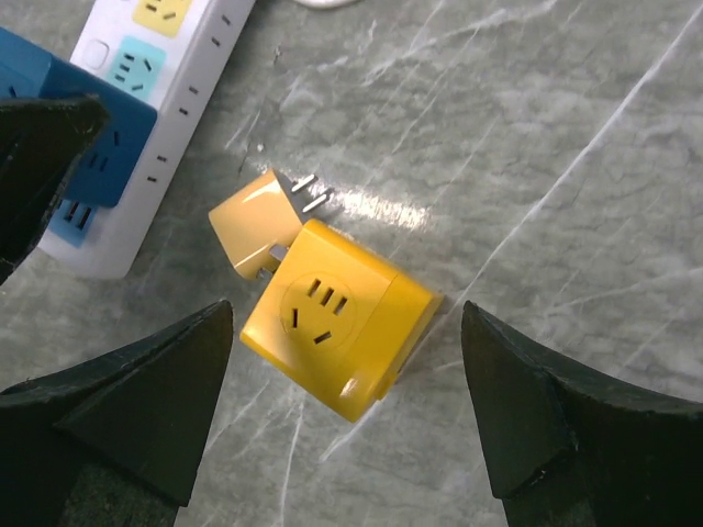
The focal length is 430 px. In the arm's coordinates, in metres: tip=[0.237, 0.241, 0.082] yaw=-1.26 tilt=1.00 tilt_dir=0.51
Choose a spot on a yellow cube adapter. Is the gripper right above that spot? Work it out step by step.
Yellow cube adapter: at (337, 321)
Going straight down, the gripper lands at: (357, 313)
Gap right in the picture ≈ -0.008 m
Gap up in the picture ≈ -0.004 m
Picture right, in the arm's axes = (cos(yaw), sin(yaw)) = (cos(-1.26), sin(-1.26)) = (0.306, -0.952)
Picture up, in the arm's axes = (-sin(yaw), cos(yaw)) = (0.952, 0.306)
Move = gap right × picture right + gap up × picture up = -0.008 × (0.306, -0.952) + (-0.004) × (0.952, 0.306) = (-0.006, 0.006) m
New position = tip + move = (0.237, 0.241) + (-0.006, 0.006) = (0.231, 0.247) m
Distance to move = √((-0.006)² + 0.006²) = 0.008 m
Lined up (within 0.02 m)? 0.008 < 0.02, so yes
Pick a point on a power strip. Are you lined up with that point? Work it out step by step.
Power strip: at (162, 49)
Going straight down, the gripper lands at: (357, 313)
Gap right in the picture ≈ -0.115 m
Gap up in the picture ≈ 0.137 m
Picture right, in the arm's axes = (cos(yaw), sin(yaw)) = (cos(-1.26), sin(-1.26)) = (0.306, -0.952)
Picture up, in the arm's axes = (-sin(yaw), cos(yaw)) = (0.952, 0.306)
Move = gap right × picture right + gap up × picture up = -0.115 × (0.306, -0.952) + 0.137 × (0.952, 0.306) = (0.095, 0.151) m
New position = tip + move = (0.237, 0.241) + (0.095, 0.151) = (0.332, 0.392) m
Distance to move = √(0.095² + 0.151²) = 0.178 m
Lined up (within 0.02 m)? 0.178 ≥ 0.02, so no
